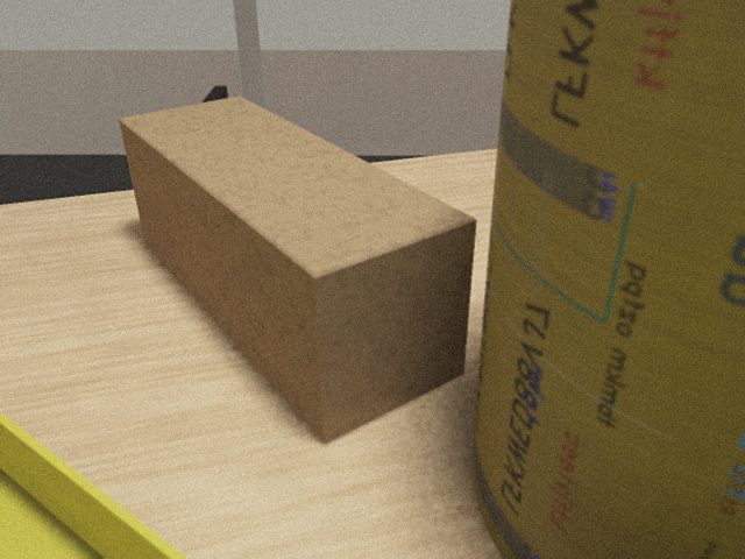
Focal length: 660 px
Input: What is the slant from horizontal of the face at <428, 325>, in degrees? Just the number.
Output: 90
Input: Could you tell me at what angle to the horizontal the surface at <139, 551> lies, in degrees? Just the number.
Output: 90
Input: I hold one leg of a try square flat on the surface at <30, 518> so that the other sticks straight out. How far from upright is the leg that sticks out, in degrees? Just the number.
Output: 0
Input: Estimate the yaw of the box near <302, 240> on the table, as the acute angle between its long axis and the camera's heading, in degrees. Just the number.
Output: 35
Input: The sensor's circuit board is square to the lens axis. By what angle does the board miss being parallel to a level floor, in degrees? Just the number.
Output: 58
